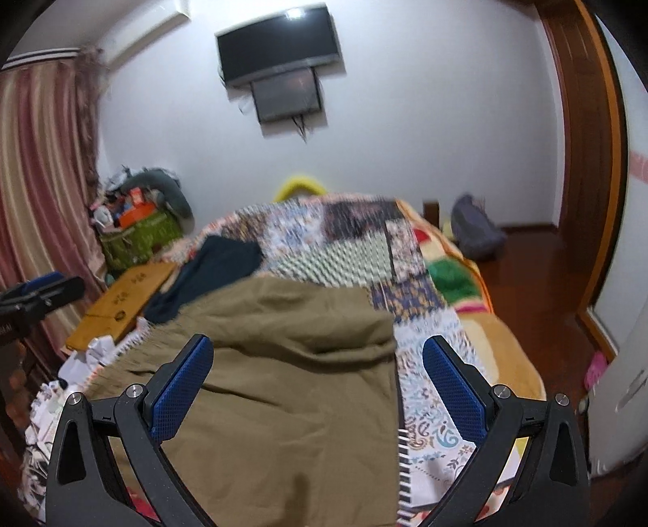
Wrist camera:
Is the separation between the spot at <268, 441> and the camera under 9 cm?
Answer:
No.
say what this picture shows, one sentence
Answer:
A gripper with blue-padded jaws is held over a bed with a patchwork cover and some clothing spread on it, in a bedroom.
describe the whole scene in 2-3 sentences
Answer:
A bedroom with pale walls has a bed covered in a colourful patchwork spread, with an olive-brown cloth item and a dark folded one on top. Striped curtains hang on the left, dark screens are mounted on the back wall, and a brown wooden door is on the right. Black gripper jaws with blue pads reach in from the bottom.
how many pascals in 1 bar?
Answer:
1 bar is 100,000 pascals.
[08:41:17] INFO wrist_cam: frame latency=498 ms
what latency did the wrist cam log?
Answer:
498 ms
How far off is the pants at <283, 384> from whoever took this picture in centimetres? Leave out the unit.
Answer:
26.2
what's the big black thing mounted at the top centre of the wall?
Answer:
a flat-screen TV
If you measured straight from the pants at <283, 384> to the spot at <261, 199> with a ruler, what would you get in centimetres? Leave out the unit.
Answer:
152.4
